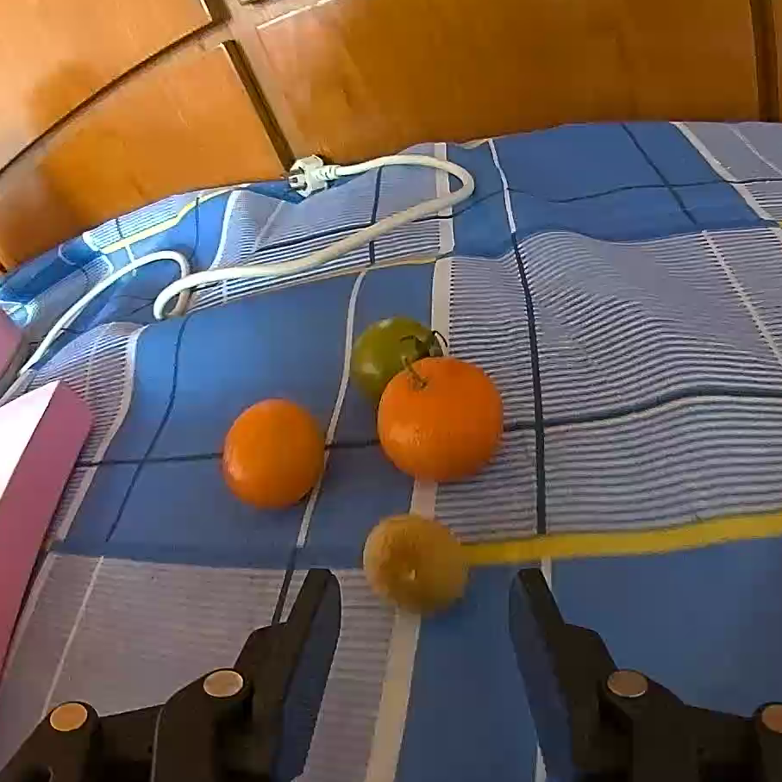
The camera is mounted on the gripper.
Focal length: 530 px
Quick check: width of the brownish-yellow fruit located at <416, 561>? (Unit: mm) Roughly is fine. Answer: 29 millimeters
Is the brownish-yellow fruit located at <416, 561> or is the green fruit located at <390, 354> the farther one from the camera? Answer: the green fruit
